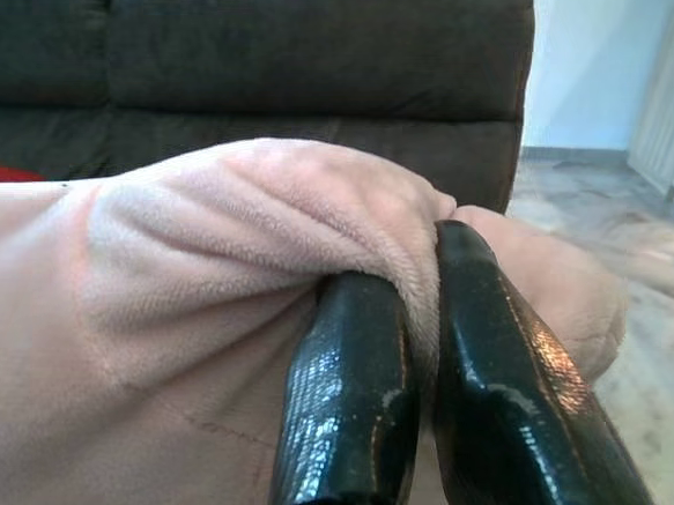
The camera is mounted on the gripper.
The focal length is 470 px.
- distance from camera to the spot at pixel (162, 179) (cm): 9.4
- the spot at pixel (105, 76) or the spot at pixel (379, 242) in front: spot at pixel (379, 242)
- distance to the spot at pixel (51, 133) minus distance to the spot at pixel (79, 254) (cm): 75.0
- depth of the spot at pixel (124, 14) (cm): 76.9
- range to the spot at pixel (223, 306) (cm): 8.2
